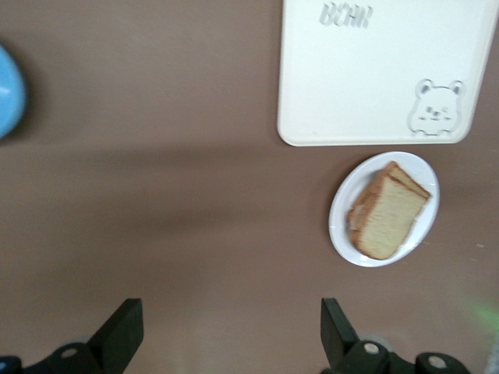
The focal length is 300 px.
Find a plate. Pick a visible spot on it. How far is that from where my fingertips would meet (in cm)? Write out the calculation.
Where the fingertips would meet: at (232, 304), depth ≈ 16.4 cm
Plate: at (413, 164), depth ≈ 52.6 cm
Ahead = object depth - fingertip depth = 52.6 - 16.4 = 36.2 cm
Right of the fingertips ≈ 29.4 cm
Down from the fingertips ≈ -10.9 cm
Straight-line distance = sqrt(ahead^2 + right^2 + down^2) = sqrt(36.2^2 + 29.4^2 + (-10.9)^2) = 47.9 cm
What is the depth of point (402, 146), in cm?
54.6
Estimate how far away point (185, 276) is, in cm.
51.1
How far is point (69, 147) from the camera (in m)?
0.408
